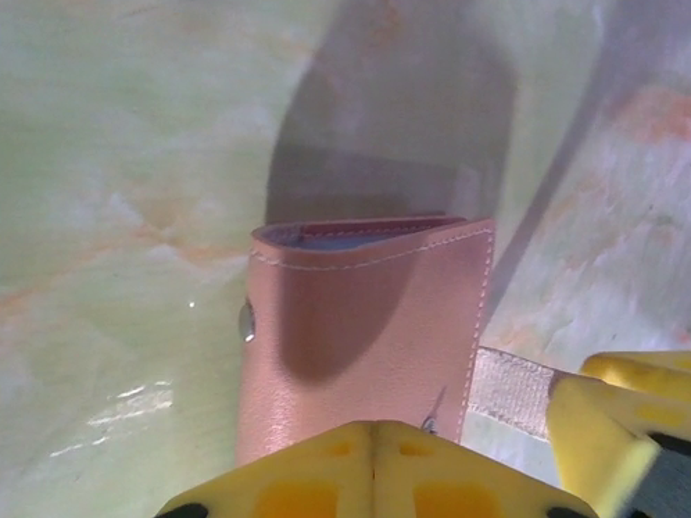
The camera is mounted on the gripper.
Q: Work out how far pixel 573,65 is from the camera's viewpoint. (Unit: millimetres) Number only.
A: 180
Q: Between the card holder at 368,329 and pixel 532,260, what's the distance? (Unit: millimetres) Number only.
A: 110
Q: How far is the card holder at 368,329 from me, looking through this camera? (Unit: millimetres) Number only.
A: 108
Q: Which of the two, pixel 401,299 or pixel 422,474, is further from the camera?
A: pixel 401,299
